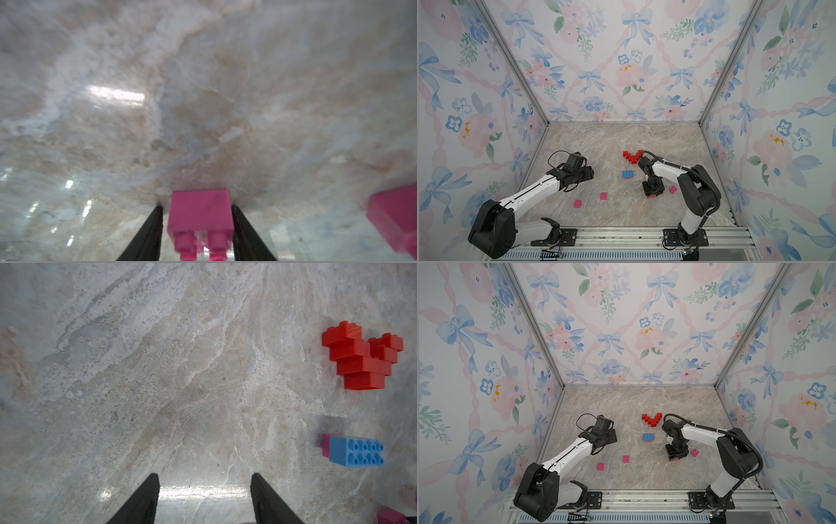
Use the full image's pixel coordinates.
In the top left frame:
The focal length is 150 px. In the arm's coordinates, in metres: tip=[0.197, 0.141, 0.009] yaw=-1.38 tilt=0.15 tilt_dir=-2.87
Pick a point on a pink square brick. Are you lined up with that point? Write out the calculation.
Pink square brick: at (200, 210)
Where the gripper would land: (200, 214)
Gap right in the picture ~ 0.000 m
Gap up in the picture ~ 0.020 m
Picture right, in the arm's axes = (cos(yaw), sin(yaw)) = (cos(-1.38), sin(-1.38)) = (0.190, -0.982)
Picture up, in the arm's axes = (-sin(yaw), cos(yaw)) = (0.982, 0.190)
Move = gap right * picture right + gap up * picture up = 0.000 * (0.190, -0.982) + 0.020 * (0.982, 0.190) = (0.020, 0.004) m
Goal = tip + move = (0.197, 0.141) + (0.020, 0.004) = (0.217, 0.145) m
Length of the move = sqrt(0.020**2 + 0.004**2) = 0.02040 m
Lined up (within 0.02 m)? 0.02040 >= 0.02, so no
